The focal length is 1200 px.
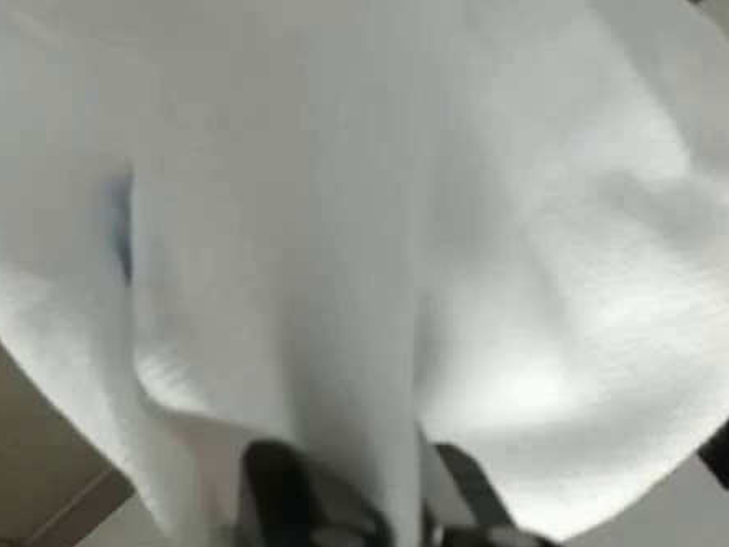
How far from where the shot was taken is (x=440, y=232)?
183 mm

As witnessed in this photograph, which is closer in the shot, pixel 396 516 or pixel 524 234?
pixel 396 516

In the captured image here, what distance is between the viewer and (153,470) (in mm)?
170

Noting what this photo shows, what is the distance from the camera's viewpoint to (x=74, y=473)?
8.305ft

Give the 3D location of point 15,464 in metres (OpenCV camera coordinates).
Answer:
(-0.730, 0.401, 2.444)

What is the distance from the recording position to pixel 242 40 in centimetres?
18.5

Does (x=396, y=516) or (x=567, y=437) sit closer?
(x=396, y=516)

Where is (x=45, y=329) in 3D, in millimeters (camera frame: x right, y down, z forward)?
(-49, 8, 181)

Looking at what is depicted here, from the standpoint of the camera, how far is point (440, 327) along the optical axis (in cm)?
18.3

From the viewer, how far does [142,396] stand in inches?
6.82

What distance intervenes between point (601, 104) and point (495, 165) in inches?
0.78

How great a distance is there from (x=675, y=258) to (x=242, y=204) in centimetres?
6.7

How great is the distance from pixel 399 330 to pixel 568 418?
4.1 centimetres

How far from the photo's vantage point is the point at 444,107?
18.6 cm

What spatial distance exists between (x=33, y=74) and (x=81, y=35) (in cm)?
1.1

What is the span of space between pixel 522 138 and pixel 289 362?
52 millimetres

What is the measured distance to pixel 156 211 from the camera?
17.9cm

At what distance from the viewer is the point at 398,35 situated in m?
0.18

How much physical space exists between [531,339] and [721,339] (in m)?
0.03

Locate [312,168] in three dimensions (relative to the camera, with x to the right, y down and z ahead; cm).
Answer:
(-0.8, -1.5, 17.6)
